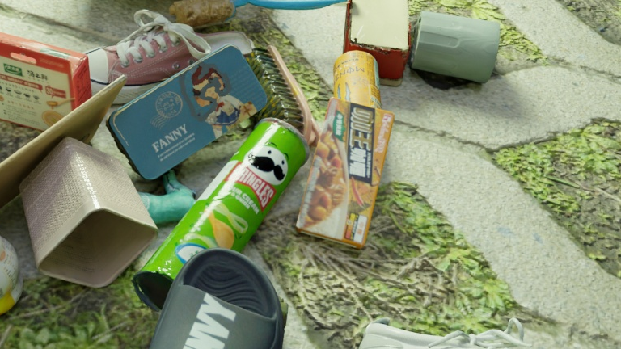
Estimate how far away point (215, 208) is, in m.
0.726
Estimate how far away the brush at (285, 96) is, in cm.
90.0
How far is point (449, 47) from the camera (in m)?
0.971
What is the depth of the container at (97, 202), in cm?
72.2
